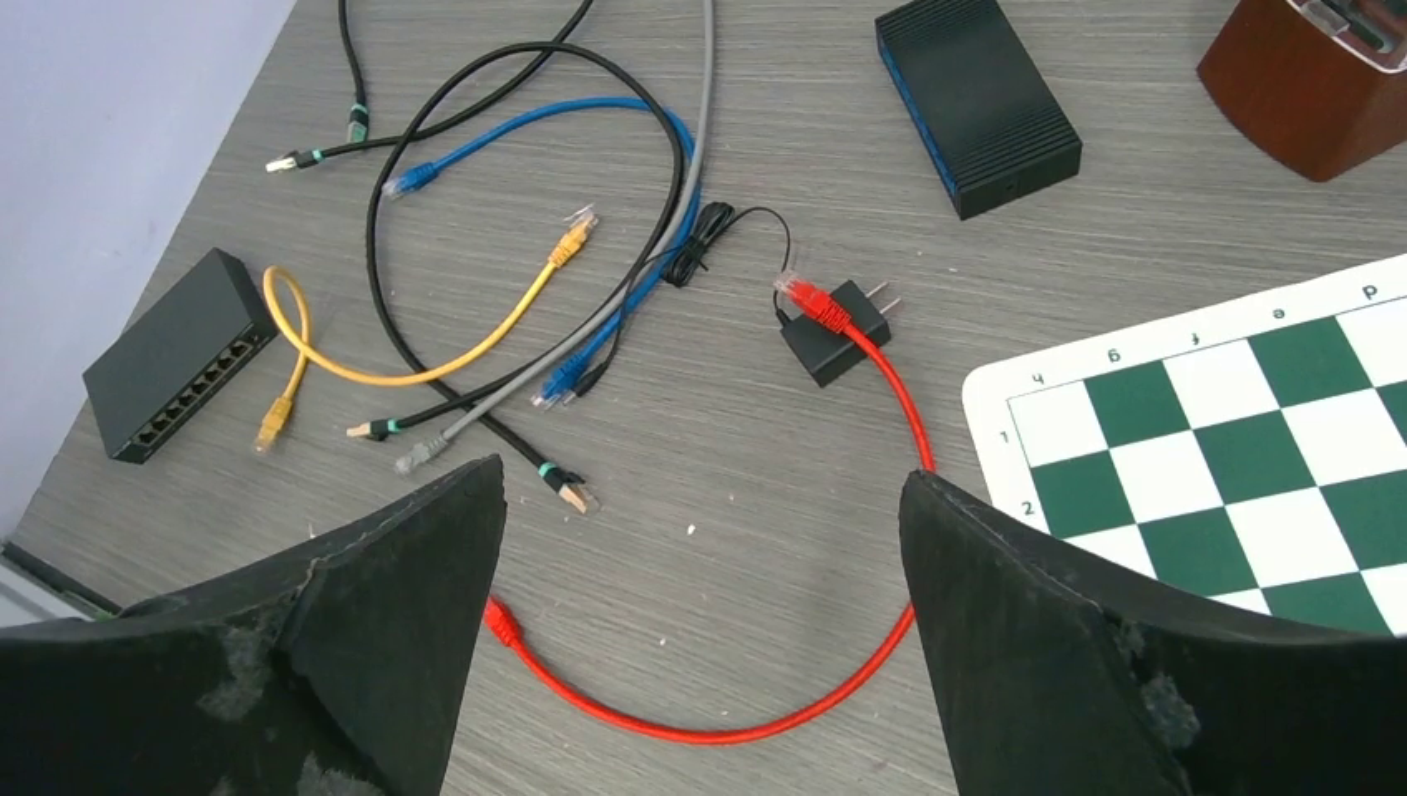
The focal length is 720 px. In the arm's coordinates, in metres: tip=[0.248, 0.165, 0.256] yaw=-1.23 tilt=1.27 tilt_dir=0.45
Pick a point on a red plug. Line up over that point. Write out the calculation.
Red plug: at (808, 297)
Spot straight below the gripper: (868, 597)
Offset right in the picture ≈ -0.012 m
Offset up in the picture ≈ 0.148 m
Picture right, in the arm's axes = (cos(yaw), sin(yaw)) = (cos(-1.23), sin(-1.23)) = (0.334, -0.942)
Picture up, in the arm's axes = (-sin(yaw), cos(yaw)) = (0.942, 0.334)
Move = offset right × picture right + offset up × picture up = -0.012 × (0.334, -0.942) + 0.148 × (0.942, 0.334) = (0.135, 0.061) m
Goal = tip + move = (0.248, 0.165) + (0.135, 0.061) = (0.383, 0.226) m
Distance to move = √(0.135² + 0.061²) = 0.148 m
Lined up to begin with (within 0.02 m)? 0.148 ≥ 0.02, so no
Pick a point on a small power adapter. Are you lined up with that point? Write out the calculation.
Small power adapter: at (828, 355)
Spot straight below the gripper: (868, 597)
Offset right in the picture ≈ -0.007 m
Offset up in the picture ≈ 0.123 m
Picture right, in the arm's axes = (cos(yaw), sin(yaw)) = (cos(-1.23), sin(-1.23)) = (0.334, -0.942)
Picture up, in the arm's axes = (-sin(yaw), cos(yaw)) = (0.942, 0.334)
Move = offset right × picture right + offset up × picture up = -0.007 × (0.334, -0.942) + 0.123 × (0.942, 0.334) = (0.114, 0.048) m
Goal = tip + move = (0.248, 0.165) + (0.114, 0.048) = (0.362, 0.213) m
Distance to move = √(0.114² + 0.048²) = 0.124 m
Lined up (within 0.02 m)? 0.124 ≥ 0.02, so no
